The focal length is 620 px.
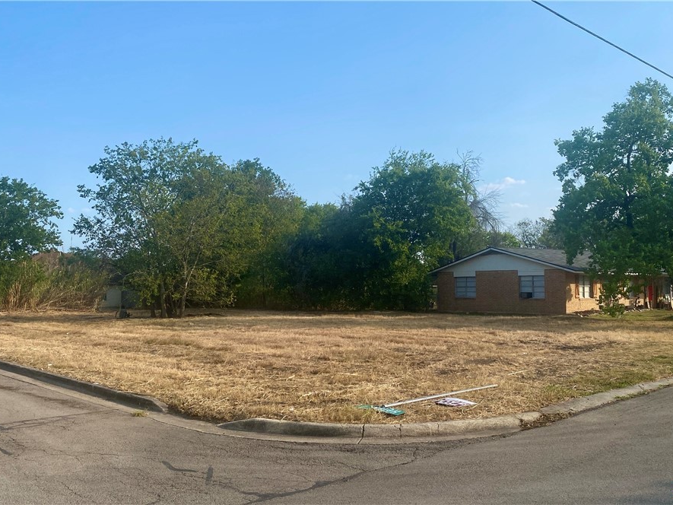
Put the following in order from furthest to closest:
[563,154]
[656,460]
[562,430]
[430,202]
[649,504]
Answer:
[430,202]
[563,154]
[562,430]
[656,460]
[649,504]

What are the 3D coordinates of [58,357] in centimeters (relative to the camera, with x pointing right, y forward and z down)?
(-662, 1478, 250)

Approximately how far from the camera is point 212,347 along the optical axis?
1631 centimetres

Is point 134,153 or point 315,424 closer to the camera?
point 315,424

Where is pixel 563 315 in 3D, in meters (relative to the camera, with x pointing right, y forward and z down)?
(11.55, 31.27, 3.19)

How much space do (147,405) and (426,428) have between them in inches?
174

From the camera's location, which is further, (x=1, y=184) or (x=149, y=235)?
(x=1, y=184)

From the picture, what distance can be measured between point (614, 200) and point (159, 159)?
2147cm

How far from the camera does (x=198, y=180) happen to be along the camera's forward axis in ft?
102

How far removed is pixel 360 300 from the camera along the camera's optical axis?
38.1m

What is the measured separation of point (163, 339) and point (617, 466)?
49.0 feet

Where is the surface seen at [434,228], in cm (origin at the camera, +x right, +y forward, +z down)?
(574, 3611, -140)

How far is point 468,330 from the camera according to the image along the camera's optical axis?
2185cm

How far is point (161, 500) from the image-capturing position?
541cm

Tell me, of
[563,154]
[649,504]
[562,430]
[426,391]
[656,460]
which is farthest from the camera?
[563,154]

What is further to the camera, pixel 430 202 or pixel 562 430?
pixel 430 202

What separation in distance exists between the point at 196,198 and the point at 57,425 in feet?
73.2

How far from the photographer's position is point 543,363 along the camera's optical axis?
515 inches

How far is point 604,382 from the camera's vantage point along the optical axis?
1071 centimetres

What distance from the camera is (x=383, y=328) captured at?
22.7 m

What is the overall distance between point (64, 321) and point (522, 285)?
23.7m

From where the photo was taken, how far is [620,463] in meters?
6.20

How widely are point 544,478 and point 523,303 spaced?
28.7m
